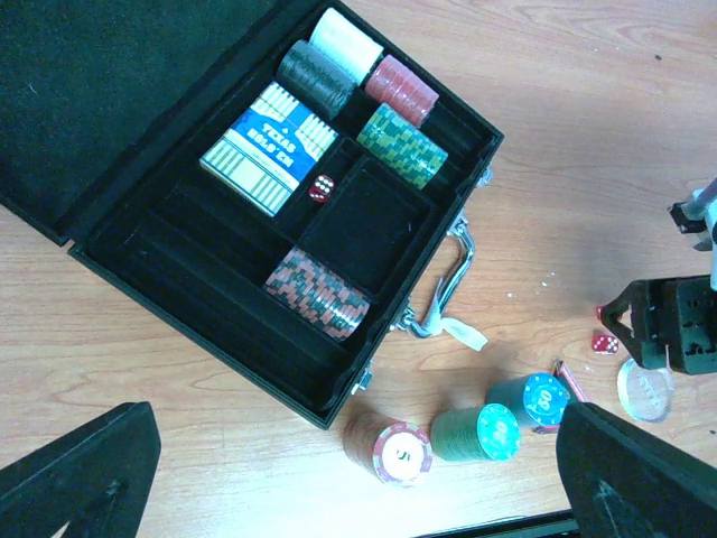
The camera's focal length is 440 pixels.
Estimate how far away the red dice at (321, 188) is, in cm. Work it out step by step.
Actual size: about 2.1 cm
Edge pixels: (314, 200), (329, 177)
Size in the image = sqrt((329 - 314)^2 + (200 - 177)^2) = 27 px
Distance = focal length * actual size / size in the image = 440 * 2.1 / 27 = 34.2 cm
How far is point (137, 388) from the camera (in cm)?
29.6
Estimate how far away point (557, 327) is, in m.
0.409
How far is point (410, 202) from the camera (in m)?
0.376
